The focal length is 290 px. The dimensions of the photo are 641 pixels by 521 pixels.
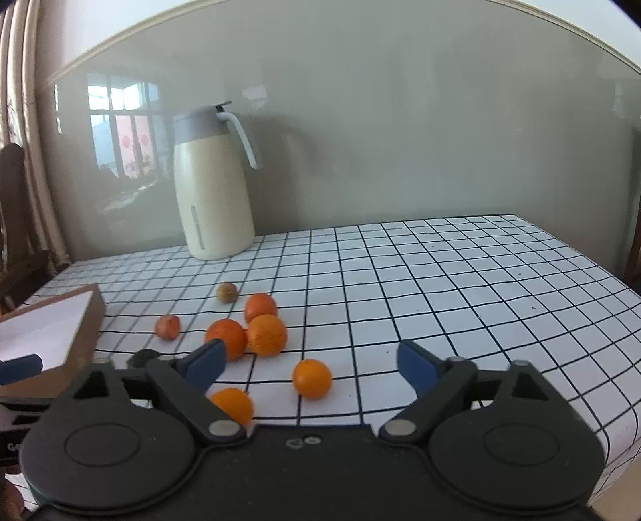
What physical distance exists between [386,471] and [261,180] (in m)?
0.60

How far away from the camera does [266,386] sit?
0.792 ft

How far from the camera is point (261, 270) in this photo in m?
0.45

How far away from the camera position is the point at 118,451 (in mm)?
42

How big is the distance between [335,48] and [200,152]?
33.6cm

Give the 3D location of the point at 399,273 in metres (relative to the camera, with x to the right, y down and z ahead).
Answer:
(0.114, 0.001, 0.393)

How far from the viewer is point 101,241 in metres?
0.65

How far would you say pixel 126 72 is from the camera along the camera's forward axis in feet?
1.54

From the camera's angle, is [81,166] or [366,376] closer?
[366,376]

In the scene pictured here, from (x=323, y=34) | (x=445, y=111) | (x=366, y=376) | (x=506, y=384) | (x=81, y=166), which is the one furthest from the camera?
(x=81, y=166)

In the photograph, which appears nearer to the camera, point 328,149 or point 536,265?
point 536,265

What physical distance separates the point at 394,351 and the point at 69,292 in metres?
0.47

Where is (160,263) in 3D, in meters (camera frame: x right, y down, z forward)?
(-0.302, -0.020, 0.536)

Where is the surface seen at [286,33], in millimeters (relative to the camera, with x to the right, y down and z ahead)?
(-56, -478, 455)

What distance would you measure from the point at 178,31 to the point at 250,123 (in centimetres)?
29.9

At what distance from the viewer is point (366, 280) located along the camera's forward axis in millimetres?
386

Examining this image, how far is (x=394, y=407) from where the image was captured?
204 millimetres

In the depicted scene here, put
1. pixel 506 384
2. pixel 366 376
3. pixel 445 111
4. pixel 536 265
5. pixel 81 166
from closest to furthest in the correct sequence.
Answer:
pixel 506 384 → pixel 366 376 → pixel 536 265 → pixel 445 111 → pixel 81 166

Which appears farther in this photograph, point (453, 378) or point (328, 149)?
point (328, 149)

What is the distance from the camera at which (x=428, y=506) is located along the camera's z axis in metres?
0.04

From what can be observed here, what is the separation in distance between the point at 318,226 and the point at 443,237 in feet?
0.84

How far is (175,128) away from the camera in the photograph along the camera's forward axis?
43.7cm

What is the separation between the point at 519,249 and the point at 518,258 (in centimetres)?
3.6
